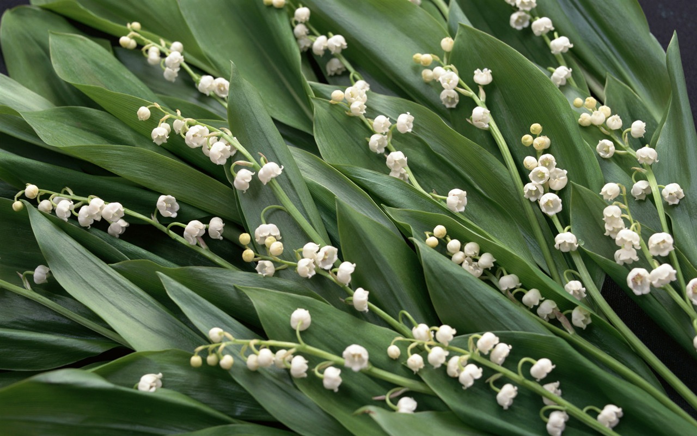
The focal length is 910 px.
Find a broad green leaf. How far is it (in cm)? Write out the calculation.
Pixel: (209, 286)
Edge pixels: (111, 265), (321, 298)
Size in the image = √((321 - 111)² + (298 - 265)²) = 213 px
True size ≈ 7.8 cm
Distance from the camera = focal length · true size / size in the image = 910 · 7.8 / 213 = 33.3 cm
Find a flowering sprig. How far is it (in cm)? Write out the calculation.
Pixel: (296, 356)
Edge pixels: (196, 348), (432, 392)
Size in the image = √((432 - 196)² + (392 - 348)²) = 240 px
True size ≈ 8.1 cm
Distance from the camera = focal length · true size / size in the image = 910 · 8.1 / 240 = 30.7 cm
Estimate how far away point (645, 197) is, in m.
0.345
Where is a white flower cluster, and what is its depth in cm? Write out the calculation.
Pixel: (545, 181)
Edge pixels: (530, 127), (565, 249)
Size in the image = √((565 - 530)² + (249 - 127)²) = 127 px
True size ≈ 4.8 cm
Distance from the camera = focal length · true size / size in the image = 910 · 4.8 / 127 = 34.4 cm
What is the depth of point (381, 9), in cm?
39.5
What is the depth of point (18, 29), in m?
0.418
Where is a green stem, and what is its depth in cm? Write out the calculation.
Pixel: (342, 363)
Edge pixels: (233, 340), (434, 393)
Size in the image = √((434 - 233)² + (393 - 340)²) = 208 px
True size ≈ 7.0 cm
Distance from the camera = focal length · true size / size in the image = 910 · 7.0 / 208 = 30.6 cm
